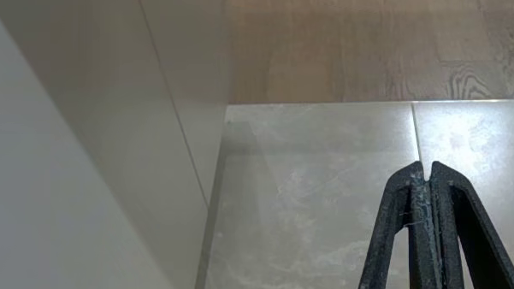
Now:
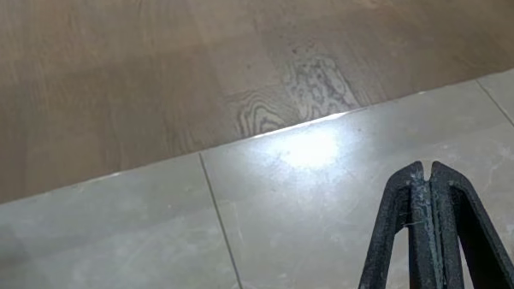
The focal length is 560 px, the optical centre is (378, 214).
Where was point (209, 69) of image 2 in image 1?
[430, 35]
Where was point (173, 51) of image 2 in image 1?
[401, 13]
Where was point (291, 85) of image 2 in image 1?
[502, 64]
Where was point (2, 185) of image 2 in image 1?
[247, 91]
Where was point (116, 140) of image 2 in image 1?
[342, 76]
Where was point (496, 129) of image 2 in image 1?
out of view
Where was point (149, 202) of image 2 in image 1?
[362, 132]
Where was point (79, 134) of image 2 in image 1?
[313, 64]
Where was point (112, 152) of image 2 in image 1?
[337, 85]
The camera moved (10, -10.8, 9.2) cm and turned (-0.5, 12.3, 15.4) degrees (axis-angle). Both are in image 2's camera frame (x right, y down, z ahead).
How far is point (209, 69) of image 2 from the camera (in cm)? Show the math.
In image 1: (430, 35)
Lens distortion: small
Corrected for the turn = (430, 35) rotated by (0.5, -12.3, -15.4) degrees = (260, 36)
Parallax in x = 260 - 209 = 51 px
Pixels from centre = 260 - 378 = -118 px
Depth = (focal length * move right - pixels from centre * move ahead) / parallax = (560 * 10 - (-118) * 9.2) / 51 = (5600 - (-1085.6)) / 51 = 6685.6 / 51 = 131.1 cm
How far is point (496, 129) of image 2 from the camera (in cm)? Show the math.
In image 1: out of view, so can't triangulate
Depth ≈ 116.6 cm
